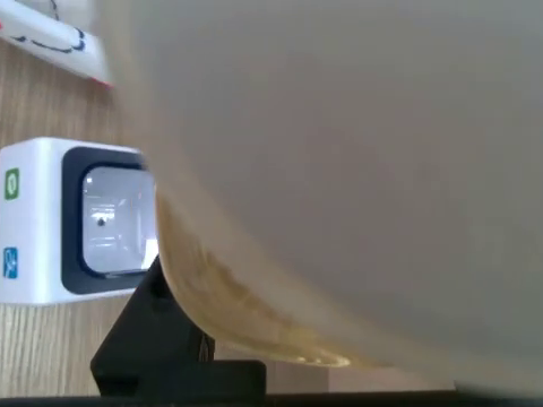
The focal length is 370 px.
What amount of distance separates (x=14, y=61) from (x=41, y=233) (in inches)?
5.02

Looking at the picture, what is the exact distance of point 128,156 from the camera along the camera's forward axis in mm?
243

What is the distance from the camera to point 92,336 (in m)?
0.273

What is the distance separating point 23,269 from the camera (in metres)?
0.208

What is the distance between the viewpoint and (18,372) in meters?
0.236

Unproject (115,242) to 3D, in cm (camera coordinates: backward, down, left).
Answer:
(-23.1, 2.4, 9.6)

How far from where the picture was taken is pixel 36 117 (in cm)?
25.8

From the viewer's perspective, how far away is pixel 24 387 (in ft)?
0.778

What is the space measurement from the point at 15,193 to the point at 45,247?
0.135 ft

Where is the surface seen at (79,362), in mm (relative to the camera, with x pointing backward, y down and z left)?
(-265, 113, 136)

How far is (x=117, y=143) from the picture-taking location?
30.4 cm

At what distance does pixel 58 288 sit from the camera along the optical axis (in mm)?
204

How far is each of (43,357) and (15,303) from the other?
59 mm

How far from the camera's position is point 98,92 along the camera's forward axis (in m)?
0.295

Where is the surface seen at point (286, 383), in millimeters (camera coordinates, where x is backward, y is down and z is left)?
(-442, 216, -18)

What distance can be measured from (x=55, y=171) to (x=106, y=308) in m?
0.121
